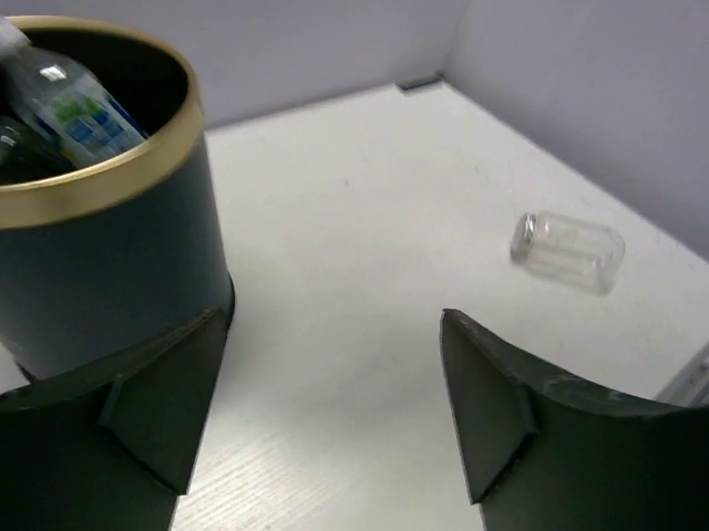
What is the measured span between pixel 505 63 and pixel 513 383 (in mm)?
938

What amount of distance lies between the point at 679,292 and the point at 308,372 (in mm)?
537

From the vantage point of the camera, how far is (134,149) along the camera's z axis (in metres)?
0.266

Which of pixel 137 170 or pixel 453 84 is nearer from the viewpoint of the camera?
pixel 137 170

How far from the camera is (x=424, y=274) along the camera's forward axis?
576 mm

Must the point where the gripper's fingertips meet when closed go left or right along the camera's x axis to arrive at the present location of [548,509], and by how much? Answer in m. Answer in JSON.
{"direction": "right", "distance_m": 0.040}

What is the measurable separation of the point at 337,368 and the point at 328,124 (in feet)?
1.570

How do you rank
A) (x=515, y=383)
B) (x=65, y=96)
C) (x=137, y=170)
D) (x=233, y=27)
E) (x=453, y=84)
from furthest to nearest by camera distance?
1. (x=453, y=84)
2. (x=233, y=27)
3. (x=65, y=96)
4. (x=137, y=170)
5. (x=515, y=383)

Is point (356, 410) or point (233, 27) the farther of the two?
point (233, 27)

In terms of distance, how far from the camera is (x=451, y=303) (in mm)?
550

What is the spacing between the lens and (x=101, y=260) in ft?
0.950

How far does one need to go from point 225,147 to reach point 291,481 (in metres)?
0.518

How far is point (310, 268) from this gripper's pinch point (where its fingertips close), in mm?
415

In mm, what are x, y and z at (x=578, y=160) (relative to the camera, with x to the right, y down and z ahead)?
(439, -206, 814)

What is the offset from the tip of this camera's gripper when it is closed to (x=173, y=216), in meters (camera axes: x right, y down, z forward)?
(-0.121, -0.056, 0.167)

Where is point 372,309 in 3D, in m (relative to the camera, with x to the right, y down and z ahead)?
(0.032, 0.048, 0.531)

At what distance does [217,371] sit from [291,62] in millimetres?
709

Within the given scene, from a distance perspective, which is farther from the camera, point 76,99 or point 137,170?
point 76,99

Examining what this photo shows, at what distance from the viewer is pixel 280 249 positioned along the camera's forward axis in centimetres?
57.7

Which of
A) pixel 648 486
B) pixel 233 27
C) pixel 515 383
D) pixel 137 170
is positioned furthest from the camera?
pixel 233 27

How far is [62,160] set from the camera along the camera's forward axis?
370 millimetres

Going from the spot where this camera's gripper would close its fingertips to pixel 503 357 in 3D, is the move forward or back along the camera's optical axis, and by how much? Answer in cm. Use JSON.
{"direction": "back", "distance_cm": 5.2}

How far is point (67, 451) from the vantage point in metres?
0.068

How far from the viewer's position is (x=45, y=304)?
0.987ft

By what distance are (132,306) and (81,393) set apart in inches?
11.31

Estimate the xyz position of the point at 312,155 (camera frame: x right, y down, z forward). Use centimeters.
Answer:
(-5.5, -18.8, 71.5)

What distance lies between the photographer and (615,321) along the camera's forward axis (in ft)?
1.843
